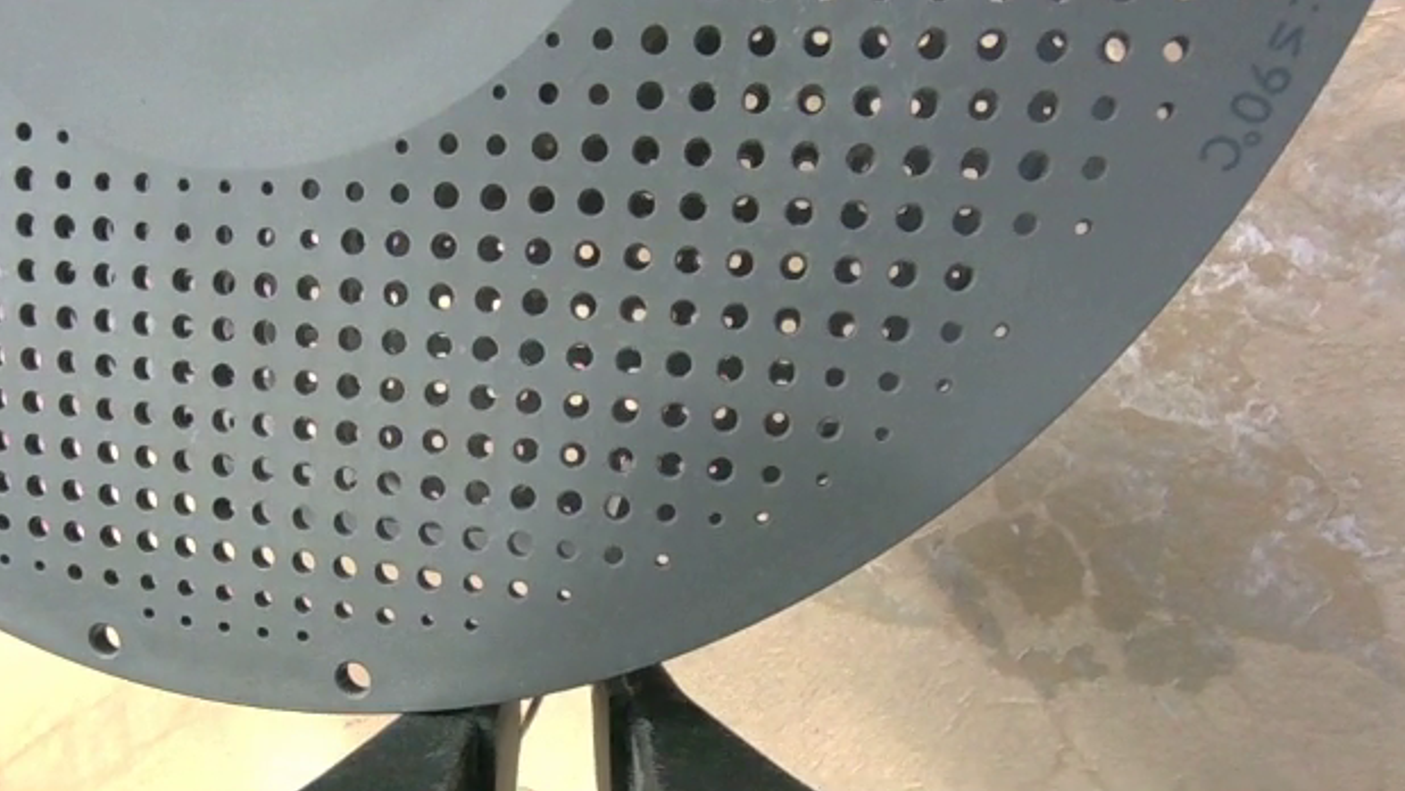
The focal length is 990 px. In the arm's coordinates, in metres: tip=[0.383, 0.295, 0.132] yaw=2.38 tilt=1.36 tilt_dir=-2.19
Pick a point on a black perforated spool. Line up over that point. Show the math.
Black perforated spool: pixel (373, 335)
Spot straight below the gripper: (553, 632)
Offset right in the image ≈ 0.022 m, ignoring height (the point only appears left of the landing spot because of the viewpoint)
Offset up in the image ≈ 0.009 m
Image right, in the arm's axes = (cos(yaw), sin(yaw)) = (cos(2.38), sin(2.38)) = (-0.724, 0.690)
Image up, in the arm's axes = (-sin(yaw), cos(yaw)) = (-0.690, -0.724)
Move = offset right * image right + offset up * image up = 0.022 * (-0.724, 0.690) + 0.009 * (-0.690, -0.724) = (-0.022, 0.009) m
New position = tip + move = (0.383, 0.295) + (-0.022, 0.009) = (0.361, 0.304) m
Length of the move = sqrt((-0.022)^2 + 0.009^2) = 0.024 m
Lined up already (within 0.02 m)? 0.024 >= 0.02, so no
